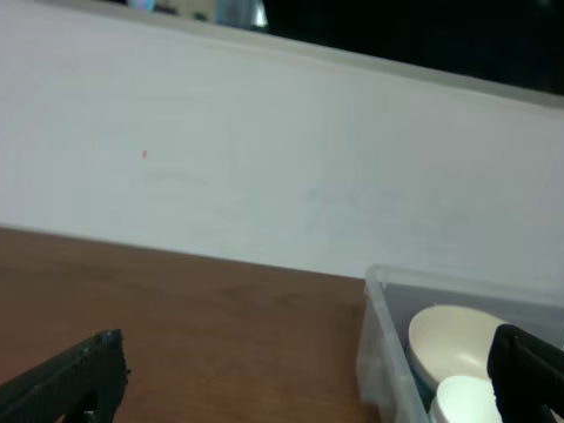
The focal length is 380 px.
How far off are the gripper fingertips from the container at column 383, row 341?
About 27.7 cm
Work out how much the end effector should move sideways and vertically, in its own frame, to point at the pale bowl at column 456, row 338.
Right by 19.4 cm; down by 27.5 cm
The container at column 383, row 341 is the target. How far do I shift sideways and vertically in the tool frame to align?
Right by 7.7 cm; down by 18.7 cm
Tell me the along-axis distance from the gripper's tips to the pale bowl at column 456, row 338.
About 28.2 cm
